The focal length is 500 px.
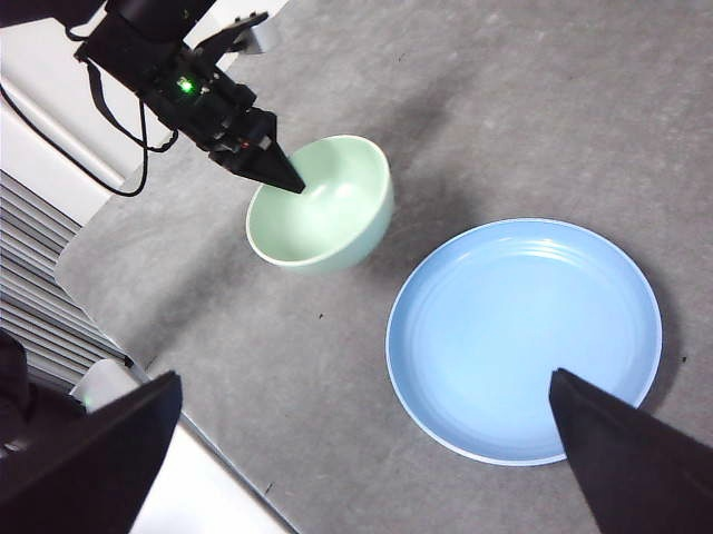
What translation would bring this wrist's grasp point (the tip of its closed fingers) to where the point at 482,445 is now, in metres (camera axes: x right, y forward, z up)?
(0.081, 0.230, -0.097)

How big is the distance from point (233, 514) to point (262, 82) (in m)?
0.595

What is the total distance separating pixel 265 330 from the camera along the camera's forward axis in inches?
19.85

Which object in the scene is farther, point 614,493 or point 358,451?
point 358,451

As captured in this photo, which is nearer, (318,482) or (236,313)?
(318,482)

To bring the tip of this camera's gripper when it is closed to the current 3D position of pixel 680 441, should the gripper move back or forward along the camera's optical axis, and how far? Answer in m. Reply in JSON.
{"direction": "back", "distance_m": 0.037}

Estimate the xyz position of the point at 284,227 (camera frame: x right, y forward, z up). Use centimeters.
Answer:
(-7.4, 45.9, 3.5)

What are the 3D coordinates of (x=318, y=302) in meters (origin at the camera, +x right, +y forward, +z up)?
(-0.047, 0.495, -0.036)

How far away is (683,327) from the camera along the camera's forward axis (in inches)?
13.85

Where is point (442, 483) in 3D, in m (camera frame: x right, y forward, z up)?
(0.056, 0.363, -0.157)

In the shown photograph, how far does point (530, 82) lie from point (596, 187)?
0.160 metres

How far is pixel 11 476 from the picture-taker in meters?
0.076

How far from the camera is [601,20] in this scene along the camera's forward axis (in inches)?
21.11

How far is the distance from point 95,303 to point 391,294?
413mm

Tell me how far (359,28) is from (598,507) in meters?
0.741

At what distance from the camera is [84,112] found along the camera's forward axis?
1.292 metres

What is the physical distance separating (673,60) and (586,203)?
0.173 metres

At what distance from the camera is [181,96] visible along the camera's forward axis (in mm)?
376

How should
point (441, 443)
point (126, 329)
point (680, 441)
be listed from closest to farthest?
point (680, 441), point (441, 443), point (126, 329)

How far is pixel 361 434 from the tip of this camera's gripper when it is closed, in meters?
0.303

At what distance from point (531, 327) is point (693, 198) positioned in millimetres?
162

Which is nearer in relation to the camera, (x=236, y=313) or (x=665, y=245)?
(x=665, y=245)

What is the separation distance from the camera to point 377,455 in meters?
0.393

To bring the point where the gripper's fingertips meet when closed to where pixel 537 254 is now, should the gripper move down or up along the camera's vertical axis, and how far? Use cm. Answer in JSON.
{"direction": "up", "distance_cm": 3.9}

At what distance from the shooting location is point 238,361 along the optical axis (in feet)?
1.637

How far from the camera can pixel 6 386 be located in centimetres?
44.9

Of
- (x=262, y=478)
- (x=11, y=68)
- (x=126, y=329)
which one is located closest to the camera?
(x=262, y=478)
